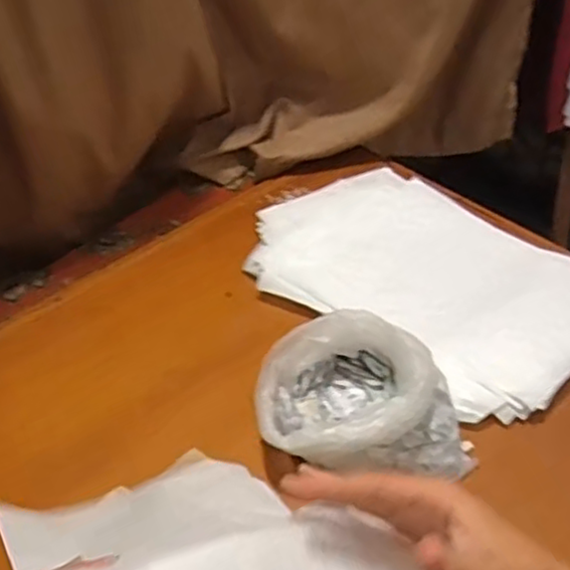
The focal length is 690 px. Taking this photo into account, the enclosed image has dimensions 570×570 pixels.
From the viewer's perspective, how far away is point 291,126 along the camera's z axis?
1.06 m

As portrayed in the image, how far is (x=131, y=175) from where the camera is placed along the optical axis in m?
1.02

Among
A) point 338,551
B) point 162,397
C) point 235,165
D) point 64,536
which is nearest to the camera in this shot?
point 338,551

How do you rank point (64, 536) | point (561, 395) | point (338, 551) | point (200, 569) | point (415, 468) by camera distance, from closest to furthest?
point (200, 569)
point (338, 551)
point (64, 536)
point (415, 468)
point (561, 395)

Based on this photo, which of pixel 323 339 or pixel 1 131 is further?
pixel 1 131

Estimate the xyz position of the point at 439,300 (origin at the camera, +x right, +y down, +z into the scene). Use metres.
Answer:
(0.183, 0.018, 0.818)

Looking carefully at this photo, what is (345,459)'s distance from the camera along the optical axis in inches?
25.87

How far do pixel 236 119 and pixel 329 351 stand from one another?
0.51m

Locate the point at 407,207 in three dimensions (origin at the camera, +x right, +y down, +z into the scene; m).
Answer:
(0.168, -0.106, 0.942)

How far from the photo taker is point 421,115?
1.21m

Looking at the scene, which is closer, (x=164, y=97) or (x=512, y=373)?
(x=512, y=373)

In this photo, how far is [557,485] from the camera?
654mm

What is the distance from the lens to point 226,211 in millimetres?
996

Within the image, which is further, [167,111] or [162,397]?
[167,111]

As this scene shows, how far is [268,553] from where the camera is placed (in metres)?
0.38

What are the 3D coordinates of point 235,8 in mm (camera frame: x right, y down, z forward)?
(-67, -378, 938)

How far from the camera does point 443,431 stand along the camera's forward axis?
2.176 ft

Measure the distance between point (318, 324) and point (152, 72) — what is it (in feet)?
1.39

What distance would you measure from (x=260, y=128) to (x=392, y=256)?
12.75 inches

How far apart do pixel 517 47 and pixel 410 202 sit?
39.4cm

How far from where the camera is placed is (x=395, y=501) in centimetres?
37.2

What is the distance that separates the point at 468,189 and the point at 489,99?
2.131 ft

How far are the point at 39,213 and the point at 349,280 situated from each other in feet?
1.45
